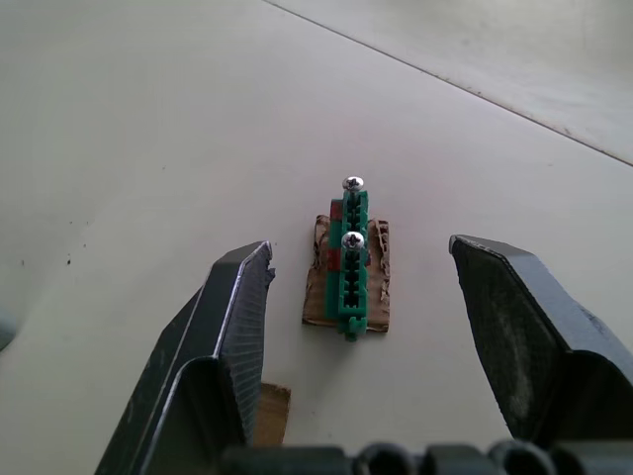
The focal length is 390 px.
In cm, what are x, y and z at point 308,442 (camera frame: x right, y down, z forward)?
(-0.2, 5.6, 10.4)

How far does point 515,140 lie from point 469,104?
2.8 centimetres

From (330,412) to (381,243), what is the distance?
55 millimetres

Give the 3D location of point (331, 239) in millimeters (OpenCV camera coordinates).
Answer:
(5, 2, 126)

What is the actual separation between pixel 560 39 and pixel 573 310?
20.7 centimetres

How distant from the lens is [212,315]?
67 mm

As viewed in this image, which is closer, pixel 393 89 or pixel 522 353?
pixel 522 353

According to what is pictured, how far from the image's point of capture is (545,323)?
0.203 feet

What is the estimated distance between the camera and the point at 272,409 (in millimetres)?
108

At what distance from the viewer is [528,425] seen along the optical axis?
66 millimetres

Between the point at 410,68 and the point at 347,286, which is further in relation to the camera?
the point at 410,68

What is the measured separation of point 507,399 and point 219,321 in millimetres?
56

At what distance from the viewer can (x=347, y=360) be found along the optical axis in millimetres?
116

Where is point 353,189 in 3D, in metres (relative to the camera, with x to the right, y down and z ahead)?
(0.012, -0.015, 0.126)

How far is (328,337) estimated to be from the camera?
120 mm

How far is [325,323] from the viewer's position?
121 millimetres

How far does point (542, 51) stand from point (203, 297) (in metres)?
0.219

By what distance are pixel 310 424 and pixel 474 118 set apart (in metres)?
0.145

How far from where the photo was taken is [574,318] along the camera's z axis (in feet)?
0.203

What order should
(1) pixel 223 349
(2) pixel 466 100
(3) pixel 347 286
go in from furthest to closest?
1. (2) pixel 466 100
2. (3) pixel 347 286
3. (1) pixel 223 349

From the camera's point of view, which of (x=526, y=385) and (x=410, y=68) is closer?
(x=526, y=385)

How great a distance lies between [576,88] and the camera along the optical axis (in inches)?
7.30

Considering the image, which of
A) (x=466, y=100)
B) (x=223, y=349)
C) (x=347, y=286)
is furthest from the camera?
(x=466, y=100)
